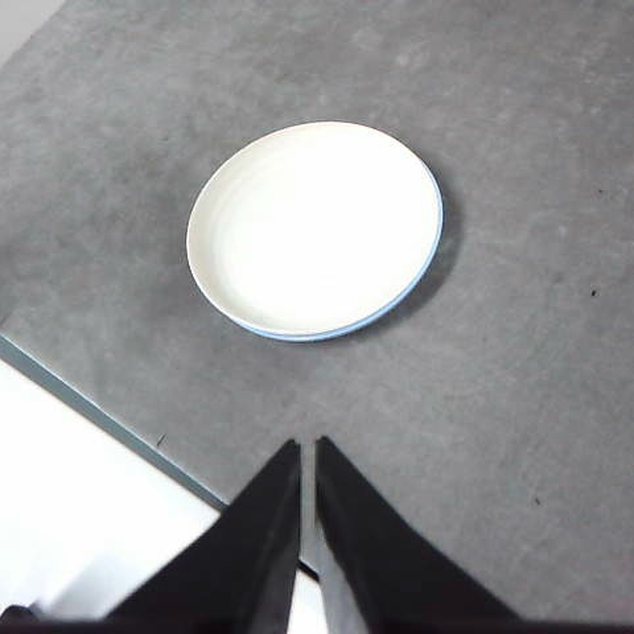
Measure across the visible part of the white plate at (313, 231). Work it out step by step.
Physical size ~ 19.8 cm
Edge pixels: (227, 316), (401, 143)
Size in the image = sqrt((401 - 227)**2 + (316 - 143)**2) = 245 px
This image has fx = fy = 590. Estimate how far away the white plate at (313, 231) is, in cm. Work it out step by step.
Depth = focal length * physical size / size in the image = 590 * 19.8 / 245 = 47.7 cm
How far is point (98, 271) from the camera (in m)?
0.553
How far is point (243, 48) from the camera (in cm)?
64.8
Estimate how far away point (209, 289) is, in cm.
46.8
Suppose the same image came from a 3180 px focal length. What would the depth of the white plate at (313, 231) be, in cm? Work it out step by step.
Depth = focal length * physical size / size in the image = 3180 * 19.8 / 245 = 257.0 cm
